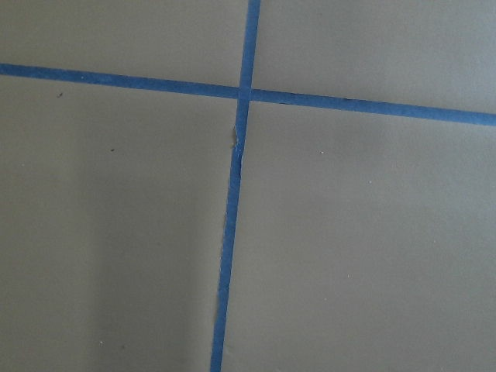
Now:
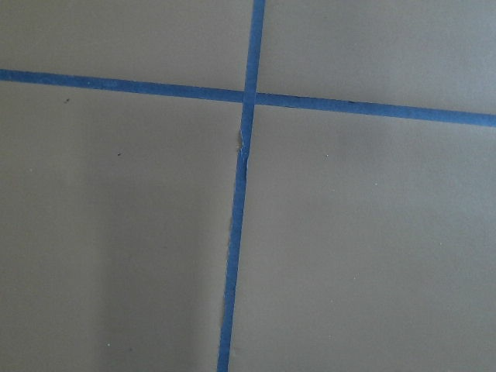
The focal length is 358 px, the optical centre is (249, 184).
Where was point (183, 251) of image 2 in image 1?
[176, 248]
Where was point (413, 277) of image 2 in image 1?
[407, 274]
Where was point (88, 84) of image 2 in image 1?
[82, 78]
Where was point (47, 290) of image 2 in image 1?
[39, 286]
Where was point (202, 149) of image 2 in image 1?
[197, 145]
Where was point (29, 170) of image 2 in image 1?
[21, 165]
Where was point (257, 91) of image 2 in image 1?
[252, 87]
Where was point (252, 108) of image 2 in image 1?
[247, 105]
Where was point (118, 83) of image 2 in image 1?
[112, 78]
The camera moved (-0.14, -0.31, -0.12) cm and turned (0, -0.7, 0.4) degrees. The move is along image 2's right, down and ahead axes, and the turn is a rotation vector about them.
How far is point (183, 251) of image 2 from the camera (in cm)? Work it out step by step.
Same point in image 1: (176, 248)
Lens distortion: small
Corrected for the turn = (176, 248) rotated by (0, 0.7, -0.4) degrees = (181, 248)
Parallax in y = 248 − 251 = -3 px, too small to triangulate
Estimated depth ≈ 32.3 cm
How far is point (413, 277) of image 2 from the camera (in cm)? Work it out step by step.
Same point in image 1: (407, 274)
Lens distortion: small
Corrected for the turn = (407, 274) rotated by (0, 0.7, -0.4) degrees = (413, 273)
Parallax in y = 273 − 277 = -4 px, too small to triangulate
Estimated depth ≈ 32.1 cm
